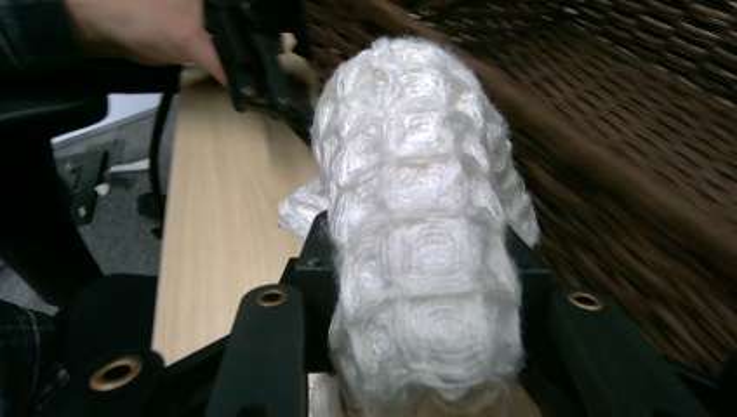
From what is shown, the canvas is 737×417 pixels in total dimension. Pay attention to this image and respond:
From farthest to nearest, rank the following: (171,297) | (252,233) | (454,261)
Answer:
(252,233) → (171,297) → (454,261)

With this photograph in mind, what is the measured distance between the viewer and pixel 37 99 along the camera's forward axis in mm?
252

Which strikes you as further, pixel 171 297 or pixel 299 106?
pixel 299 106

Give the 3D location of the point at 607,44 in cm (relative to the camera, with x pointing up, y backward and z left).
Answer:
(14.1, -32.2, -20.6)

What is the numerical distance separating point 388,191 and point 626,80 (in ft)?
1.026

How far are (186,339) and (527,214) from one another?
0.174 meters

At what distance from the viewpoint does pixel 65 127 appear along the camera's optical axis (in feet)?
0.859

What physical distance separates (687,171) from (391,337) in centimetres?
26.7

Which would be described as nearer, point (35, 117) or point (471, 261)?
point (471, 261)

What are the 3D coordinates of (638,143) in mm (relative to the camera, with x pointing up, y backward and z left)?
(44, -252, -182)

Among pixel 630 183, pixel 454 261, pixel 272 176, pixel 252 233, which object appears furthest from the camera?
pixel 272 176

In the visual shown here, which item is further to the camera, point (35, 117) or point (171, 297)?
point (35, 117)

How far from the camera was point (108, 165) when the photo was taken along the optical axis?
1194 mm

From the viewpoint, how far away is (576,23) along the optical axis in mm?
337

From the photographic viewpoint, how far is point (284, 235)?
22.5 cm

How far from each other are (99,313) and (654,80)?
0.440 meters

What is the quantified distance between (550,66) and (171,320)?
12.80 inches

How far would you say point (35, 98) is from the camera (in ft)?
0.830

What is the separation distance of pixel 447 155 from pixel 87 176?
1.386 m

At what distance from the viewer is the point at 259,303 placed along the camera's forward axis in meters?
0.068

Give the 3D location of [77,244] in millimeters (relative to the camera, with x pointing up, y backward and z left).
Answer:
(-34, -357, 276)

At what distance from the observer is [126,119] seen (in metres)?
1.325

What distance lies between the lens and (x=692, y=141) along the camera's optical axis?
0.251 meters
